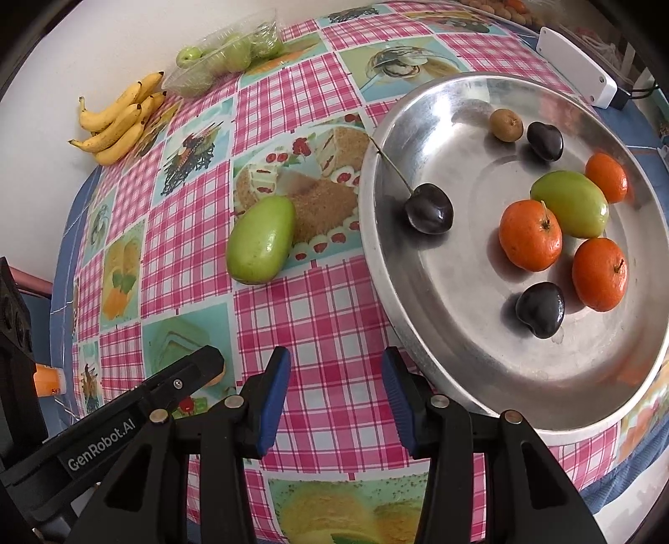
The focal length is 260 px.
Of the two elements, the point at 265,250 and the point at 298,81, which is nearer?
the point at 265,250

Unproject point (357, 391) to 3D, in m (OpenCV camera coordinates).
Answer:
(0.013, 0.056, 0.130)

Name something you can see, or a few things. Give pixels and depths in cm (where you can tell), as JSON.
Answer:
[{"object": "steel plate", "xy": [418, 318], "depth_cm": 10.6}, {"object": "green fruit", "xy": [571, 204]}, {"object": "small brown fruit", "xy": [506, 124], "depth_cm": 11.3}, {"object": "white box", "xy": [577, 67]}]

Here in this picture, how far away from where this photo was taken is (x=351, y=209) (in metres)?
0.154

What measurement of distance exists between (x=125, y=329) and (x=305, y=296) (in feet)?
0.706

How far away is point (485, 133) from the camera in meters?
0.134

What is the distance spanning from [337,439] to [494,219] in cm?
15.7

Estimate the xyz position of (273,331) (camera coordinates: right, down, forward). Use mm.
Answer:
(-37, 26, 153)

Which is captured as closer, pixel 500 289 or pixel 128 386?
pixel 500 289

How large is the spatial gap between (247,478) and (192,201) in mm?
233

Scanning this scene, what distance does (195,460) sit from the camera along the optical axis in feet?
0.488

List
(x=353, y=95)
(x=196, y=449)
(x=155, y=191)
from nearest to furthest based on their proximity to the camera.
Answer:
1. (x=196, y=449)
2. (x=353, y=95)
3. (x=155, y=191)

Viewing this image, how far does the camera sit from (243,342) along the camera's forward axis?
0.517ft

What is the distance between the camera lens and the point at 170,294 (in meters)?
0.188

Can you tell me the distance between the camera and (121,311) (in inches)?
8.36

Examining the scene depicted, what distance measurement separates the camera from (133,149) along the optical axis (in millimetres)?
301

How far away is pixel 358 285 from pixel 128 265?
26.0cm

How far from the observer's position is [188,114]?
0.252 metres
